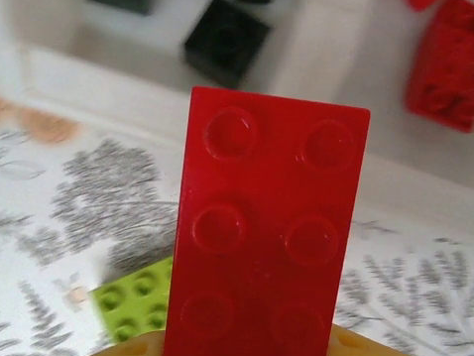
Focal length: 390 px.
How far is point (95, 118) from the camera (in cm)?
16.5
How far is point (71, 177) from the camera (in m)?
0.193
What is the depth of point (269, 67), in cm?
20.1
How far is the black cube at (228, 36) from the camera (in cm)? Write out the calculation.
Actual span ≈ 3.3 cm
Edges: (205, 74), (244, 11)
Span in the image = sqrt((244 - 205)^2 + (74 - 11)^2) = 74 px
Depth = focal length * actual span / span in the image = 390 * 3.3 / 74 = 17.4 cm
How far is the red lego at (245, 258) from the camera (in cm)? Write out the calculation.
Actual span ≈ 3.2 cm
Edges: (175, 249), (340, 271)
Span in the image = sqrt((340 - 175)^2 + (271 - 249)^2) = 166 px
Depth = focal length * actual span / span in the image = 390 * 3.2 / 166 = 7.5 cm
